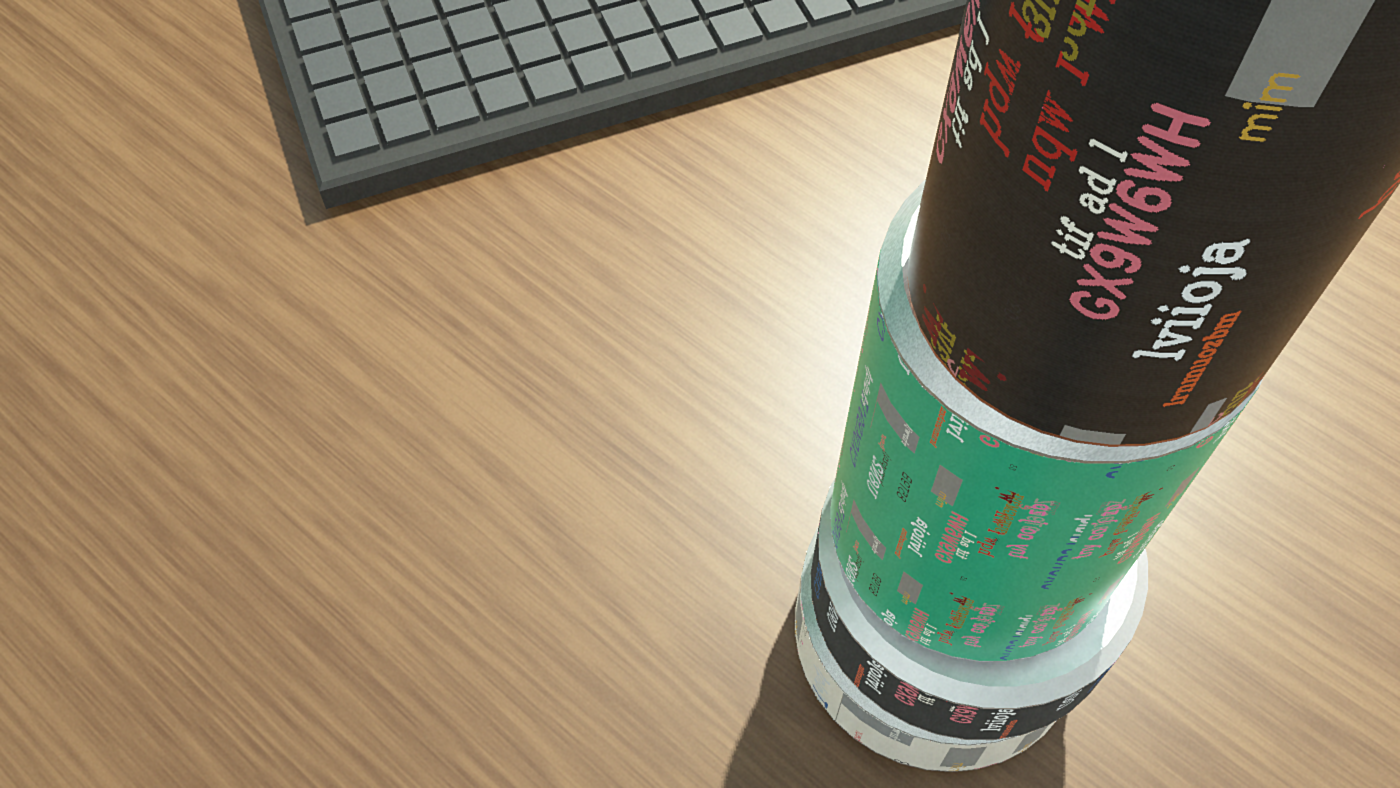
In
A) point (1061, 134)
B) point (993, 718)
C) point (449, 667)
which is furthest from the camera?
point (449, 667)

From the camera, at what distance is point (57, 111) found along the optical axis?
0.504 meters

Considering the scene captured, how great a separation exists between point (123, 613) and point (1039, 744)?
0.911 ft

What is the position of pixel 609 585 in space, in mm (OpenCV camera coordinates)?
(-28, 59, 403)

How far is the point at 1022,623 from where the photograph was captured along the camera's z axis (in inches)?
11.47

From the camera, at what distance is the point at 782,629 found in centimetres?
39.5

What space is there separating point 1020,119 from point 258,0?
42.7 centimetres

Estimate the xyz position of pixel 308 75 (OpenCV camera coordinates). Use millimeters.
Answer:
(-149, -121, 495)

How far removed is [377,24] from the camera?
1.658 ft

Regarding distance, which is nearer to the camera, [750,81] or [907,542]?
[907,542]

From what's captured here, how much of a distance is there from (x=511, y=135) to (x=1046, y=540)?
0.966 feet

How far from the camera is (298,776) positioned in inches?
14.65

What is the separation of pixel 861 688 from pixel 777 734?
47 mm

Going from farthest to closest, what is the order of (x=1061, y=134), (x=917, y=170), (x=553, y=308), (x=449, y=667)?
(x=917, y=170) → (x=553, y=308) → (x=449, y=667) → (x=1061, y=134)

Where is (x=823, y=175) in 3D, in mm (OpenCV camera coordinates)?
(46, -82, 488)

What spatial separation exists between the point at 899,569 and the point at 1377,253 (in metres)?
0.283

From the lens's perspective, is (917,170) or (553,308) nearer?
(553,308)

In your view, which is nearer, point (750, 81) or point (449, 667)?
point (449, 667)

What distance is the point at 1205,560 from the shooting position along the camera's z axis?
0.407 meters

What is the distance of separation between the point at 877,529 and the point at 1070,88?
144mm

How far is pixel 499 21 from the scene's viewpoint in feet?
1.675

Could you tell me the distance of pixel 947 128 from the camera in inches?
7.80

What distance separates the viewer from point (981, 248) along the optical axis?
197 mm
